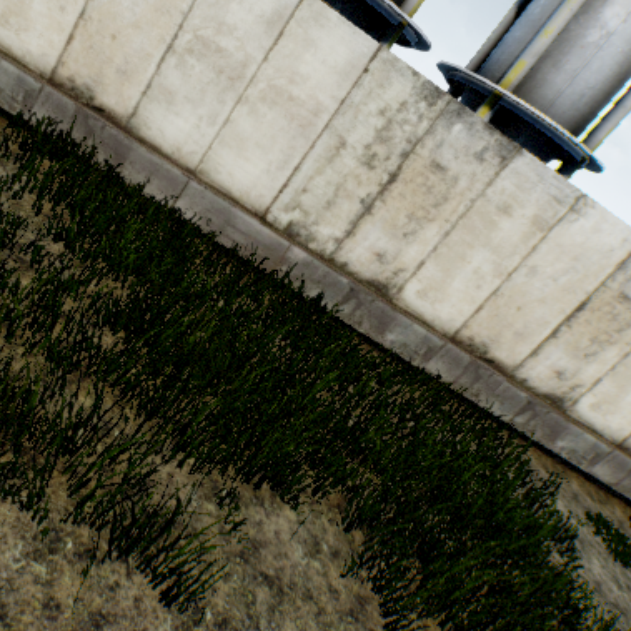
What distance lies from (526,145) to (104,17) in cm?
1114

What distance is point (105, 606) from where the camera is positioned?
10.5 ft

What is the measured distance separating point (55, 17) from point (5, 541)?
6548mm

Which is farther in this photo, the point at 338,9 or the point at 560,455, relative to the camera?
the point at 338,9

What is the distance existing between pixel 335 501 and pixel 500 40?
1480 cm

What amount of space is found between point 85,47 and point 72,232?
3120mm

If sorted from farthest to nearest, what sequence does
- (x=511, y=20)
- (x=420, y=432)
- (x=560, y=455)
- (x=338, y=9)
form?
1. (x=511, y=20)
2. (x=338, y=9)
3. (x=560, y=455)
4. (x=420, y=432)

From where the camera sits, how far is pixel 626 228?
8405 millimetres

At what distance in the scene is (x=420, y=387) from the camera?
29.5 ft

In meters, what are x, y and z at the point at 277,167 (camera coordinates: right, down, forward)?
(-0.59, -2.21, 7.61)

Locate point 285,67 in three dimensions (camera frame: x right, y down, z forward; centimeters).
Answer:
(-42, -344, 696)

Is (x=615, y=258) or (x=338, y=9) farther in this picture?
(x=338, y=9)

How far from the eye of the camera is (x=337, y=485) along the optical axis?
5082mm

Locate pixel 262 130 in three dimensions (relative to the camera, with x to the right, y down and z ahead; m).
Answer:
(-0.78, -2.68, 7.34)

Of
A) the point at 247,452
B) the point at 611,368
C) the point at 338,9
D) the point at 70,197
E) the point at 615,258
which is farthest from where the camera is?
the point at 338,9

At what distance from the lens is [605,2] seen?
41.0 feet

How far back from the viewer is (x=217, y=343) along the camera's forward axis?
233 inches

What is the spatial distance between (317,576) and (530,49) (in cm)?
1275

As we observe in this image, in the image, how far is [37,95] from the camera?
22.4ft

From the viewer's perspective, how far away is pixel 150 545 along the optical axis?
11.4 feet

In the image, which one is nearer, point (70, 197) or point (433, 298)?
point (70, 197)

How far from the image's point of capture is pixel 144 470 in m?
4.09

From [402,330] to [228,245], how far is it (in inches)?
123
